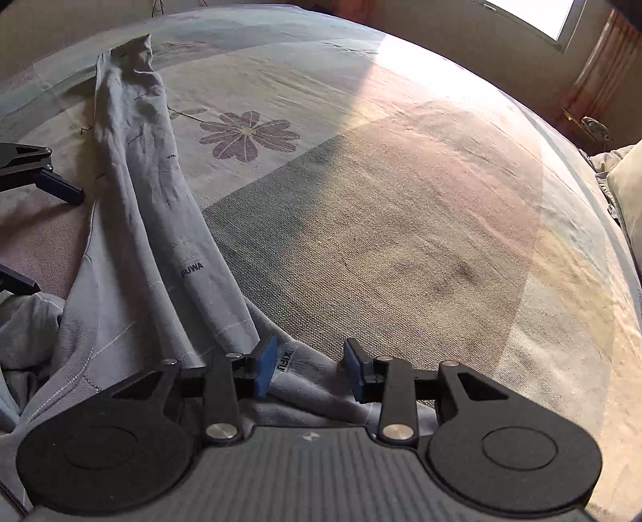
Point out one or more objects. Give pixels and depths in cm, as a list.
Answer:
- leg (160, 209): 18.2 cm

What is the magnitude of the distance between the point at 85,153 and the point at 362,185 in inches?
11.29

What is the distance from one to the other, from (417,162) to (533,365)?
22.9 cm

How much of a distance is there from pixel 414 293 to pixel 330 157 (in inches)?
5.98

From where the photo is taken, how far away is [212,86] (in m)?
0.331

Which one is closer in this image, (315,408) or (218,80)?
(315,408)

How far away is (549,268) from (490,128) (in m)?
0.329

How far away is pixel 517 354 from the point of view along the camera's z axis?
182 mm

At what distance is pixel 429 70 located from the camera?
0.602 meters

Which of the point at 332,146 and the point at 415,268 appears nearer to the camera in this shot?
the point at 415,268

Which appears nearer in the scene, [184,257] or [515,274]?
[184,257]

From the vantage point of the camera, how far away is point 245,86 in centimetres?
34.1

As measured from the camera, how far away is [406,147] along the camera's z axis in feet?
0.993

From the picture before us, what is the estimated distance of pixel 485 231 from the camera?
24.9 cm

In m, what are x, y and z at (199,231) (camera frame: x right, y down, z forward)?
(-0.071, -0.029, 0.178)

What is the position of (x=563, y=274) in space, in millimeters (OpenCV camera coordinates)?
(281, -2, 246)

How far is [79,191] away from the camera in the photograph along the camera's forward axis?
0.613 feet

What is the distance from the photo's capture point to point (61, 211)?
184 mm
